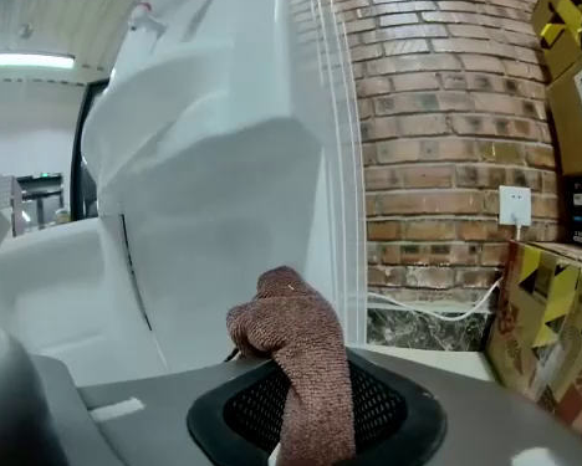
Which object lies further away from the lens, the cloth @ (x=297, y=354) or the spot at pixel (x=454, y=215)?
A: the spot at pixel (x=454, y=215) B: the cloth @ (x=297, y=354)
A: the spot at pixel (x=454, y=215)
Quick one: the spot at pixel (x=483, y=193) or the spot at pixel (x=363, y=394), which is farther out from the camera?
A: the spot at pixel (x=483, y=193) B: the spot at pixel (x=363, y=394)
A: the spot at pixel (x=483, y=193)
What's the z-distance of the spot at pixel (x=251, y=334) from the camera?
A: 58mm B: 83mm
B: 83mm
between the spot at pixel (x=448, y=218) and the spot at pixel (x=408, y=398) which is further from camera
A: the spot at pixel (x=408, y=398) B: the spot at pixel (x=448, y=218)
B: the spot at pixel (x=448, y=218)
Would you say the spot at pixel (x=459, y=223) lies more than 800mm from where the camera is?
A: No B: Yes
A: No
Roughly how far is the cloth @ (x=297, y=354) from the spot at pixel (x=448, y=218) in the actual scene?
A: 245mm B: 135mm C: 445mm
C: 445mm
